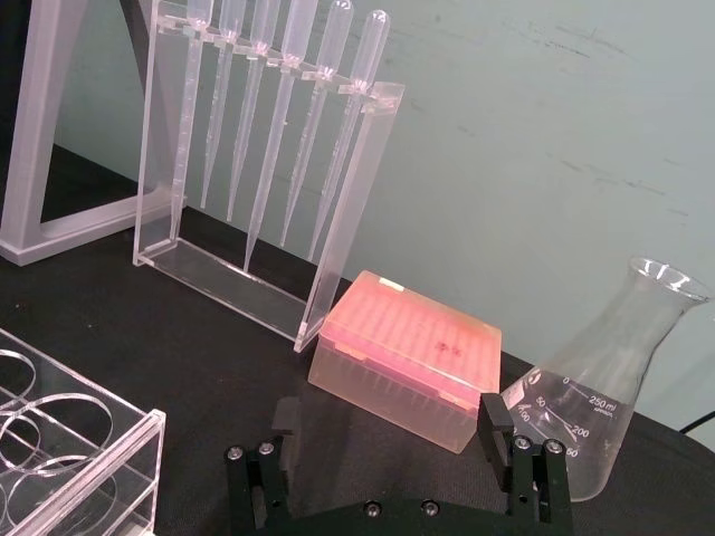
Question: In terms of distance from the camera, does pixel 102,213 exceed pixel 680,419?
A. No B. Yes
Answer: A

Question: distance from pixel 298,478 to pixel 680,419?
A. 756 mm B. 1600 mm C. 358 mm
Answer: A

Question: How far away from the viewer does pixel 363,471 sit?
A. 252 mm B. 524 mm C. 58 mm D. 121 mm
Answer: A

